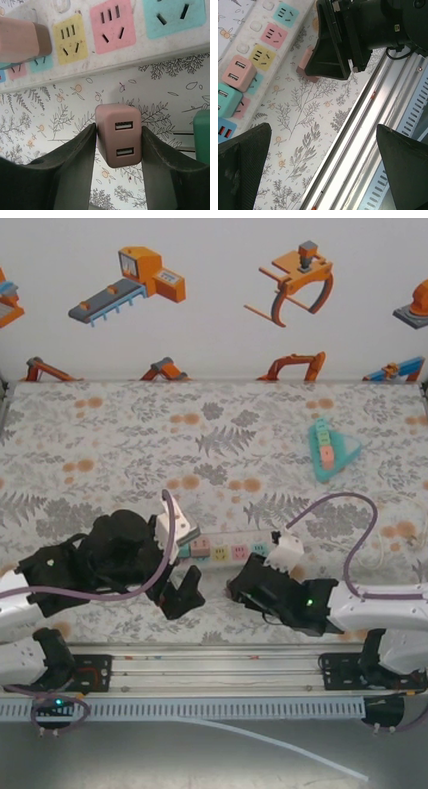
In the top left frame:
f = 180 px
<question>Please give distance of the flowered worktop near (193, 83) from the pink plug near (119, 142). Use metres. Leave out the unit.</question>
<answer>0.069</answer>
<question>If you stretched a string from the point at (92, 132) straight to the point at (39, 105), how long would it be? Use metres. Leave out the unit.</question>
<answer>0.139</answer>
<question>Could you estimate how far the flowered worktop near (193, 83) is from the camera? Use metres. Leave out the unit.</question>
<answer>0.130</answer>
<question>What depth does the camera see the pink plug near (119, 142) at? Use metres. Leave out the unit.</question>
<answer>0.122</answer>
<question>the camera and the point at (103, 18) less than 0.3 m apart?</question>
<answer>Yes</answer>
